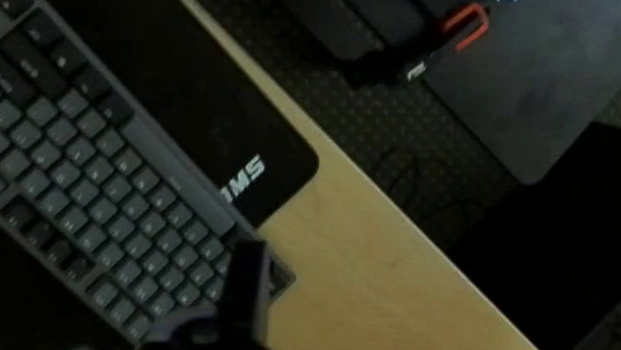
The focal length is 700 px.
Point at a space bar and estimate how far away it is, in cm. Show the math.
Pixel: (208, 208)
Edge pixels: (127, 125), (230, 228)
Size in the image = sqrt((230 - 127)**2 + (228 - 125)**2) = 146 px
True size ~ 11.2 cm
Distance from the camera = focal length * true size / size in the image = 700 * 11.2 / 146 = 53.7 cm
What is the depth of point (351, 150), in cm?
146.3
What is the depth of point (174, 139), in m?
0.559
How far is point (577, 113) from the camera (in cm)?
70.0
